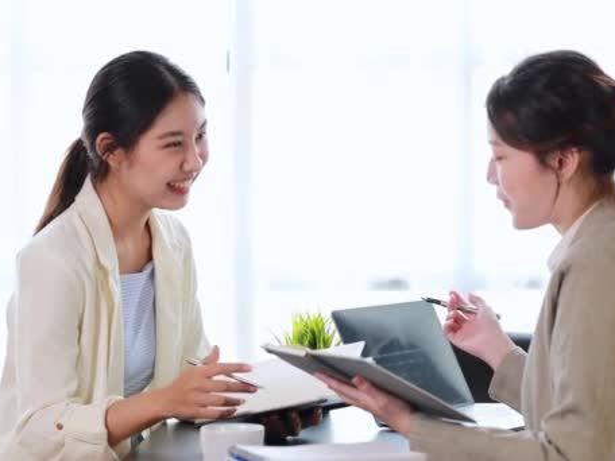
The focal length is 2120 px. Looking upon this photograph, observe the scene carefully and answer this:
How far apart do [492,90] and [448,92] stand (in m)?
3.80

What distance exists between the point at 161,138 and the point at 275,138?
9.55 ft

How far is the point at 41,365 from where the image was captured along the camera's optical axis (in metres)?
3.75

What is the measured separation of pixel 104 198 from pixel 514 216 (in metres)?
1.16

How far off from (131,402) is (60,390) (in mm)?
155

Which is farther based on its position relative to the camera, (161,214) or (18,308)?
(161,214)

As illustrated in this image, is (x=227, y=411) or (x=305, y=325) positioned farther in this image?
(x=305, y=325)

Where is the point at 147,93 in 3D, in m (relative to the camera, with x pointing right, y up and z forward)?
(-0.31, 0.27, 4.15)

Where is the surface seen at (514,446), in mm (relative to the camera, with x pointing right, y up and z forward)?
(293, -306, 2989)

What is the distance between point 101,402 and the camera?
3757mm

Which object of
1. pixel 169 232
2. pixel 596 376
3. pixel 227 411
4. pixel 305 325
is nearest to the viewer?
pixel 596 376

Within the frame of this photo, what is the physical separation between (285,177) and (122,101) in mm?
2992

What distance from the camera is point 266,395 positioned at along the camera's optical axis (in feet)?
12.8

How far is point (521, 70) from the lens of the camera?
322 cm

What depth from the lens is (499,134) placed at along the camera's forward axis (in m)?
3.26

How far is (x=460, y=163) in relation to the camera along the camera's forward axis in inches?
279

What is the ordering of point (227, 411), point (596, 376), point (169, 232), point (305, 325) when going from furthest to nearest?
1. point (305, 325)
2. point (169, 232)
3. point (227, 411)
4. point (596, 376)

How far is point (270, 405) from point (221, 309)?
3.32 metres

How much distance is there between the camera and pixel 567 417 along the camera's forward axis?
291 cm

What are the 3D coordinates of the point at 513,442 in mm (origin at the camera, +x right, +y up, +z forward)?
(292, -301, 3001)

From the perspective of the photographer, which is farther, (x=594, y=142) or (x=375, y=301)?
(x=375, y=301)

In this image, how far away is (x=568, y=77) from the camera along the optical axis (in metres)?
3.16

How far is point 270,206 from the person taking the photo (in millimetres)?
7132
